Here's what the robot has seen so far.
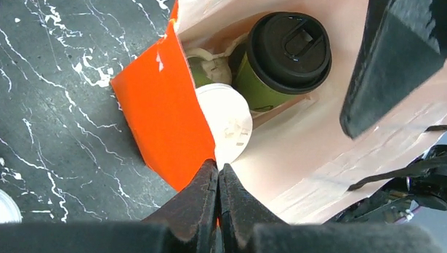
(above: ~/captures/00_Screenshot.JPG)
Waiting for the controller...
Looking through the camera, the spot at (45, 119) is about 34 cm away.
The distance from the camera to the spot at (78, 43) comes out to 35 cm.
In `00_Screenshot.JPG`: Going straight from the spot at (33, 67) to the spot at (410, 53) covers 34 cm.
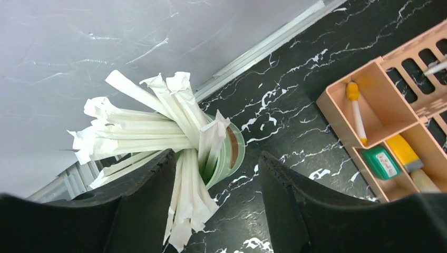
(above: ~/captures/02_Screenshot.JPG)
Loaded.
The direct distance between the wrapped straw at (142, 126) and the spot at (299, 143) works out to 25 cm.
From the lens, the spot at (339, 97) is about 34 cm away.
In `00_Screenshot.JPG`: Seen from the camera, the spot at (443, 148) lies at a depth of 44 cm.
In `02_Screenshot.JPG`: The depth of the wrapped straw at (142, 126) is 21 cm.
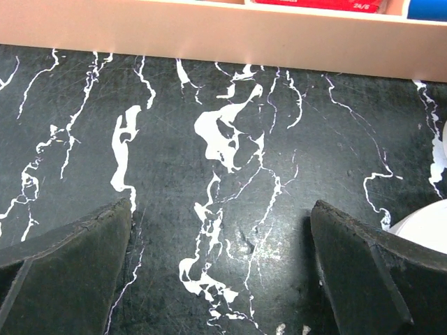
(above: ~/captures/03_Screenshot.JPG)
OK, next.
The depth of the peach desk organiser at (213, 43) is 18 cm.
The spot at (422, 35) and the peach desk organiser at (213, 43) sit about 11 cm from each other.
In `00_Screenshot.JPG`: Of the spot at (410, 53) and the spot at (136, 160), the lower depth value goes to the spot at (410, 53).
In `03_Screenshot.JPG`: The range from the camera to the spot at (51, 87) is 18 cm.
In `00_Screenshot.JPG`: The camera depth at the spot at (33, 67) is 33 cm.
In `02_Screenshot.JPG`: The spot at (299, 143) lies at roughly 36 cm from the camera.
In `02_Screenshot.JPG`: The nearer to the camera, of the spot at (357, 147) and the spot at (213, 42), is the spot at (357, 147).
